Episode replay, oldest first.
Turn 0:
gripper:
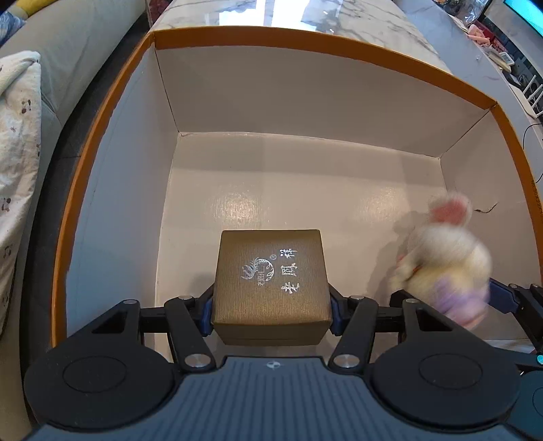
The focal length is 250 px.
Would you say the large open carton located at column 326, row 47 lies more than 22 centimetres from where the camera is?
no
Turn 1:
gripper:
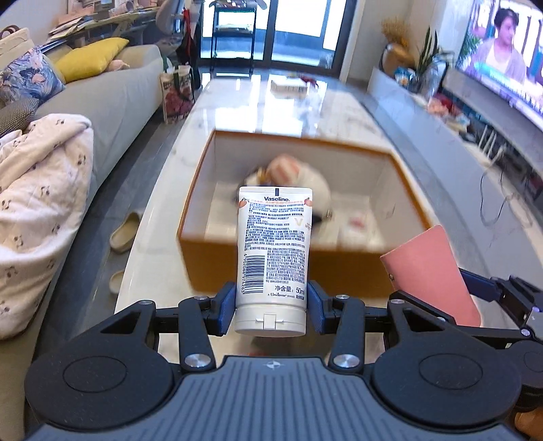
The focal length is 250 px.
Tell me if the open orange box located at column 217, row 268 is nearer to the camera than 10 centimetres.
no
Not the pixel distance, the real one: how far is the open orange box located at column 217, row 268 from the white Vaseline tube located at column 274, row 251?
13.0 centimetres
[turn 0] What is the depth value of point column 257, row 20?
30.1 centimetres
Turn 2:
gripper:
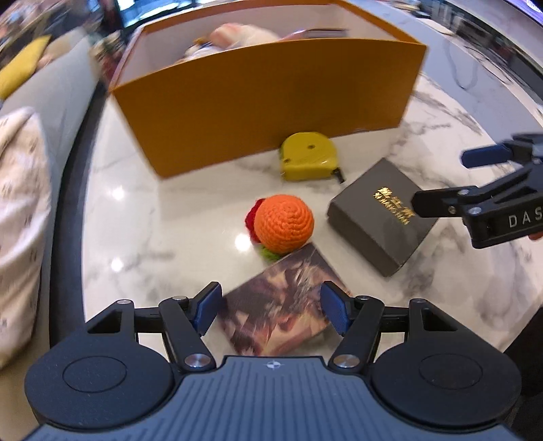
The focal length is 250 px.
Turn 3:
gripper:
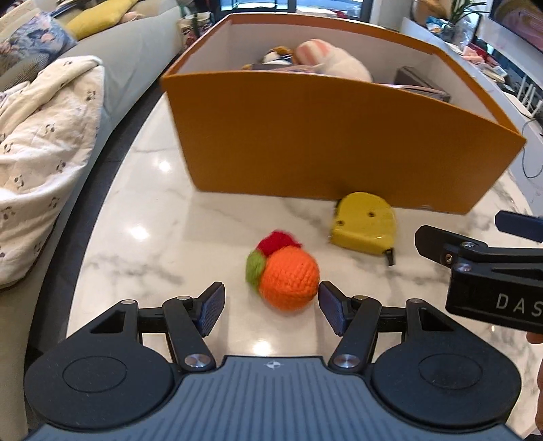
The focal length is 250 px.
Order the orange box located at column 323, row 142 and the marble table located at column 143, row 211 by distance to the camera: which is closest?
the orange box
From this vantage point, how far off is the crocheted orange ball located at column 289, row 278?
13.6 centimetres
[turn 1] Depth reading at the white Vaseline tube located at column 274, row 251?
13.2 centimetres
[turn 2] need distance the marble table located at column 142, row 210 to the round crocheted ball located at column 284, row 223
14.2 centimetres
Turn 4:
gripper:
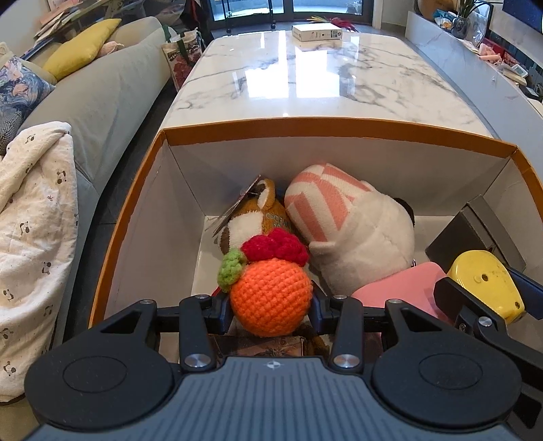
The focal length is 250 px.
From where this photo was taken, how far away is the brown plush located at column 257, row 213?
15.7 centimetres
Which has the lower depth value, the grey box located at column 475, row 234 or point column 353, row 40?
the grey box located at column 475, row 234
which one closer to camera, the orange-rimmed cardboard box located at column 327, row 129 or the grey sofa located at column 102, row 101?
the orange-rimmed cardboard box
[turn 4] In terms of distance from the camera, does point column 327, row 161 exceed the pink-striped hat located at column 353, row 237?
yes
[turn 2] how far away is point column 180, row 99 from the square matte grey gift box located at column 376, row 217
16.8 centimetres
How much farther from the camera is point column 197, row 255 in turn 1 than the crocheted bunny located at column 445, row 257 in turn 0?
10.2 centimetres
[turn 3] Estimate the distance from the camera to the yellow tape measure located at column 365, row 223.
18.1 centimetres
